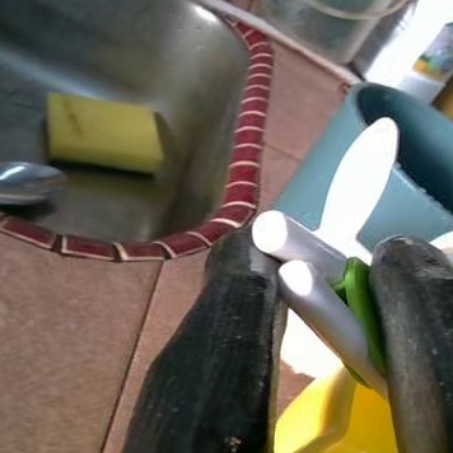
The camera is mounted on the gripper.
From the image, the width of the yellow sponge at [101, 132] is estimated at 9.6 centimeters.
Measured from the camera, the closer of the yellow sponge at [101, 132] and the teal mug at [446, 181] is the teal mug.
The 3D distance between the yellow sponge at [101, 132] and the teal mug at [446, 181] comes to 33.1 centimeters.
